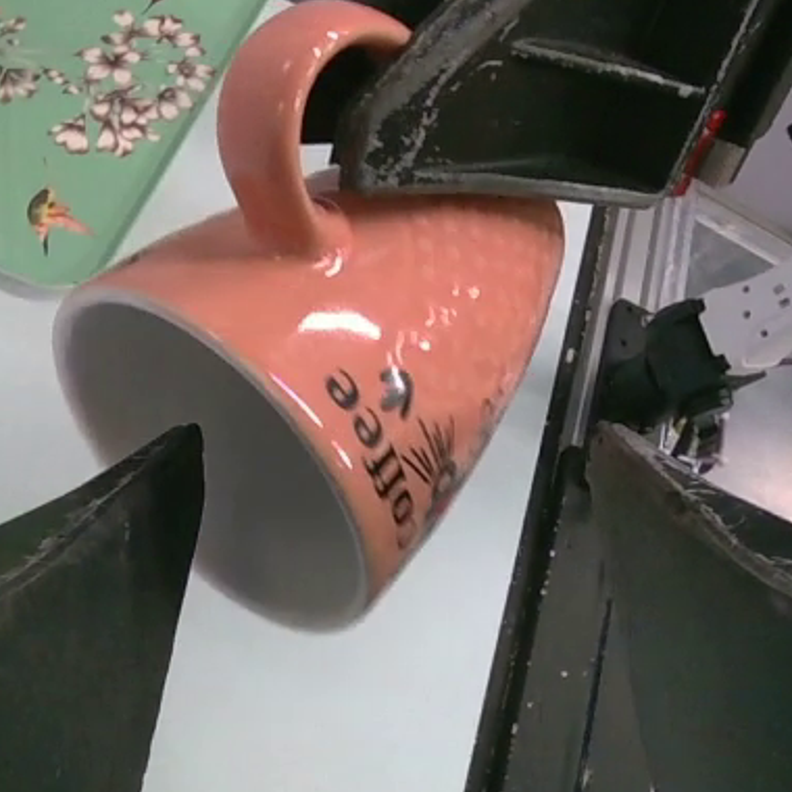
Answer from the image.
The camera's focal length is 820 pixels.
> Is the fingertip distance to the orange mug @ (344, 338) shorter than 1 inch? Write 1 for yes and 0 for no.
0
